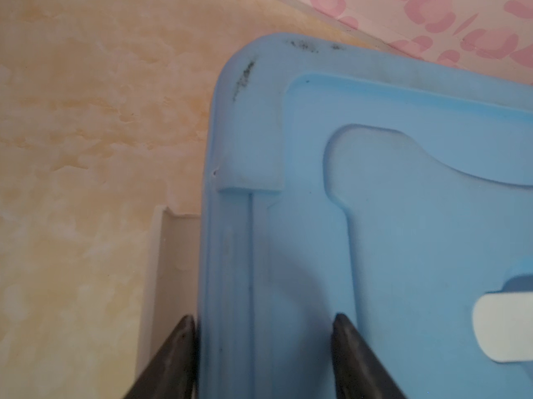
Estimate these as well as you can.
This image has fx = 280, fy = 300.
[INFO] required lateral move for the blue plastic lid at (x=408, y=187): Right
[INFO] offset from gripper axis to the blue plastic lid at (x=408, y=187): Right: 6.9 cm, then up: 2.4 cm
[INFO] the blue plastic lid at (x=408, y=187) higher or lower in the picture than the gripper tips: Higher
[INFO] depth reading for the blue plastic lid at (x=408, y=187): 12.8 cm
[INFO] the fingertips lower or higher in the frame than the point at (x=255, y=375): Higher
